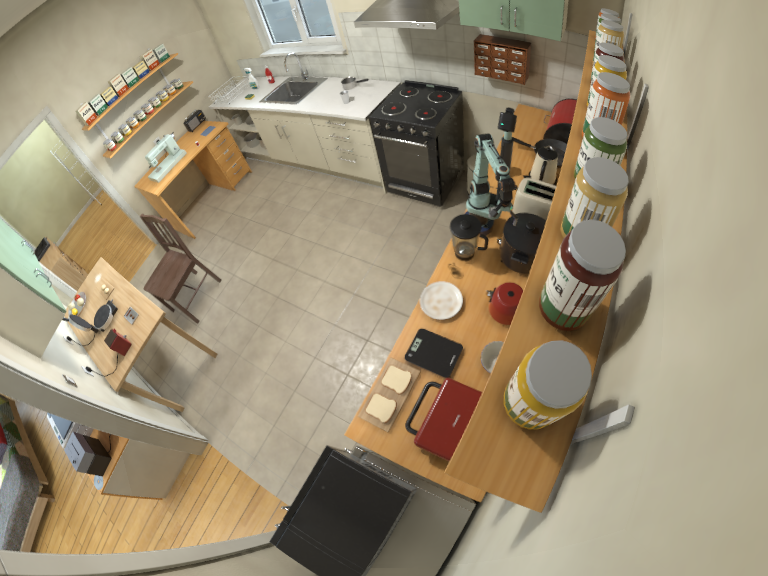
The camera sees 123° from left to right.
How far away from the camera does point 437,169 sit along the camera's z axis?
2.685 meters

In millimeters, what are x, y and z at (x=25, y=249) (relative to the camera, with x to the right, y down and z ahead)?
(-2641, -284, 1664)

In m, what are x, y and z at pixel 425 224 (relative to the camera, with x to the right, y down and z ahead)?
(0.363, -0.555, 3.071)

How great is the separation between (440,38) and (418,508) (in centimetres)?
297.2

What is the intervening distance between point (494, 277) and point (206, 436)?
2.406 meters

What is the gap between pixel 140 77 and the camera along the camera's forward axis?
97.54 inches

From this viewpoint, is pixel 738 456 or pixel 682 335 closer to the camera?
pixel 738 456

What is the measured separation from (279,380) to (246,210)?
1.970 metres

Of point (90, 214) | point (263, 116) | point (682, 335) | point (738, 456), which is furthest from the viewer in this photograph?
point (90, 214)

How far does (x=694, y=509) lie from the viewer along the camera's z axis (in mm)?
153

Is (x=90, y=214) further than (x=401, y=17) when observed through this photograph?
Yes

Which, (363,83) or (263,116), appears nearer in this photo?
(363,83)

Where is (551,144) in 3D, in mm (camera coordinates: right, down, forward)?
(1121, -961, 2074)

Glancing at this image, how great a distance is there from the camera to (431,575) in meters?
1.110

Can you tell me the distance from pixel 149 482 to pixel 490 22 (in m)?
3.903

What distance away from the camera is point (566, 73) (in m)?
1.964

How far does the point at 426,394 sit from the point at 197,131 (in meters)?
3.672

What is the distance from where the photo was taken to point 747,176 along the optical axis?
0.205 meters

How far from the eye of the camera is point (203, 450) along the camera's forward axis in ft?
7.682

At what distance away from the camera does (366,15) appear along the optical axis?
1.903 meters

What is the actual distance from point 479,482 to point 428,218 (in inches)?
108.61

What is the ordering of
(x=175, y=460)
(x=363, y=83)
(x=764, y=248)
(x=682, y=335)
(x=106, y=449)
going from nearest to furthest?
(x=764, y=248), (x=682, y=335), (x=106, y=449), (x=175, y=460), (x=363, y=83)

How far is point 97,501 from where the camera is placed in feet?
7.108
